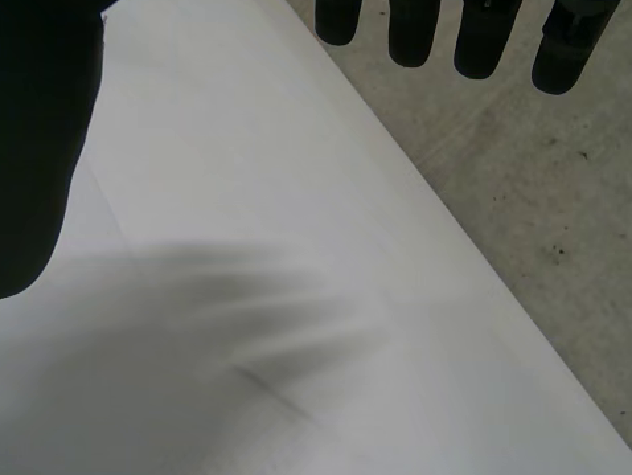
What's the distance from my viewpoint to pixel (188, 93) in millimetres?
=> 362 millimeters
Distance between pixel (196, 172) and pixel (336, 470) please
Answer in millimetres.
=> 177 millimeters
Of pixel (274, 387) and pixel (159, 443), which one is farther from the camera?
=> Pixel (274, 387)
